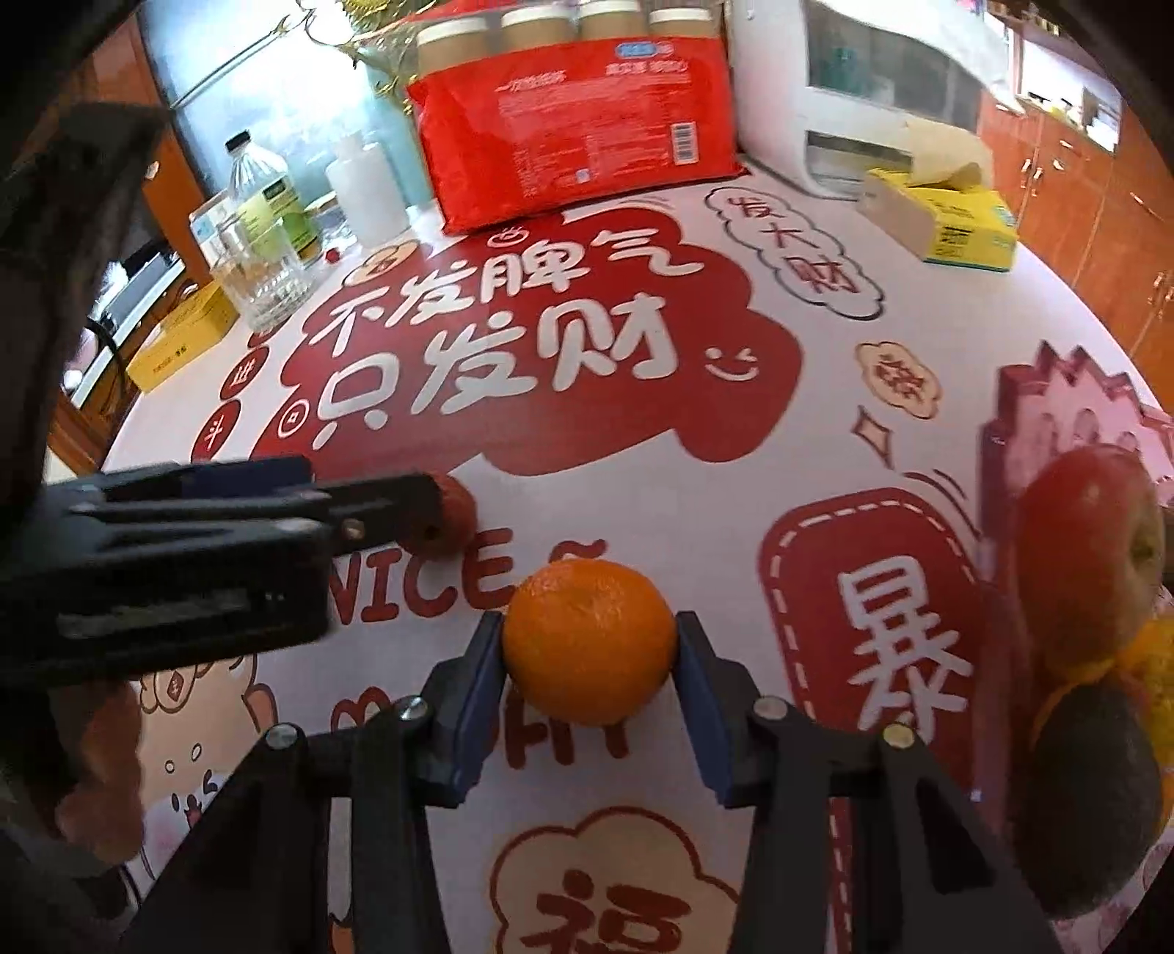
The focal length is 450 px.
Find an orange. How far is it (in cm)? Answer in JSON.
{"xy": [588, 639], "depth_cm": 9.8}
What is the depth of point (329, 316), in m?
0.292
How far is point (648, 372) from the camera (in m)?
0.201
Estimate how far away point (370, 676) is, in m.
0.143
